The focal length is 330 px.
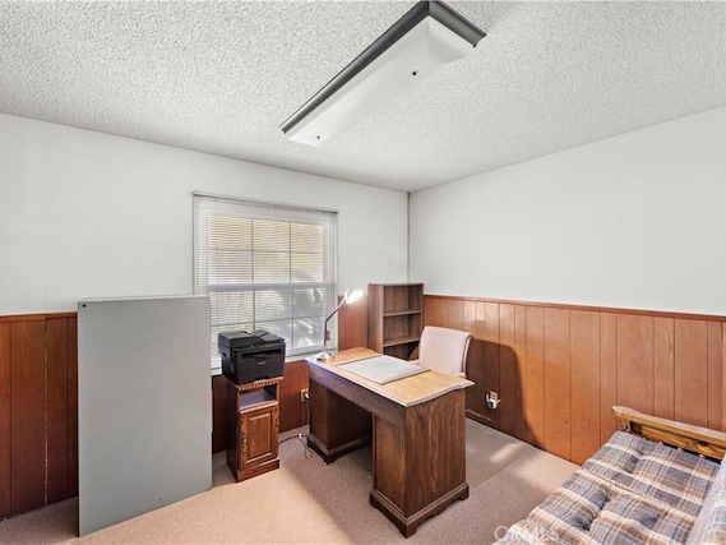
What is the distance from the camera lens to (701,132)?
199 cm

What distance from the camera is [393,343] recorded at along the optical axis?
361 cm

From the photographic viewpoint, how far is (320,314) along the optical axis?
3437 millimetres

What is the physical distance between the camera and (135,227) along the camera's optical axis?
2526mm

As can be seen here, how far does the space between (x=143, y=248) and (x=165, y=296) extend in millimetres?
443

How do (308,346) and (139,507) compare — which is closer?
(139,507)

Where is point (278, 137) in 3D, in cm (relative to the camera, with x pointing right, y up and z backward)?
(-60, 98, -245)

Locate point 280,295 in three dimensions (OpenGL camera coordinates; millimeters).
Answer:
(-773, -216, -3191)

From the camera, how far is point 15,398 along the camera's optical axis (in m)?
2.15

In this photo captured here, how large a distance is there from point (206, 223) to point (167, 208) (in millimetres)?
284

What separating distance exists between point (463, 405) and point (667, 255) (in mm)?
1668

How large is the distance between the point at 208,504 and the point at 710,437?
9.93 ft

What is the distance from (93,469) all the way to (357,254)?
2.62m

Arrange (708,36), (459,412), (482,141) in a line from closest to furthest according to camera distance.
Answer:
(708,36) < (459,412) < (482,141)

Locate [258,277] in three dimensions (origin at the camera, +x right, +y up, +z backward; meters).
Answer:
(-0.93, -0.05, -3.06)

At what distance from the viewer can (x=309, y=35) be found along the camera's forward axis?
1.38 meters

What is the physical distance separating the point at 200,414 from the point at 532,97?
2.90 m

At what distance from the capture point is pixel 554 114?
205 cm

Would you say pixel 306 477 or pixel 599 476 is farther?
pixel 306 477

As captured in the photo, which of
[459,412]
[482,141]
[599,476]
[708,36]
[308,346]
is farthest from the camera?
[308,346]

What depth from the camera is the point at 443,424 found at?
204cm

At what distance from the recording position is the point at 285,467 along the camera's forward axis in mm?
2585
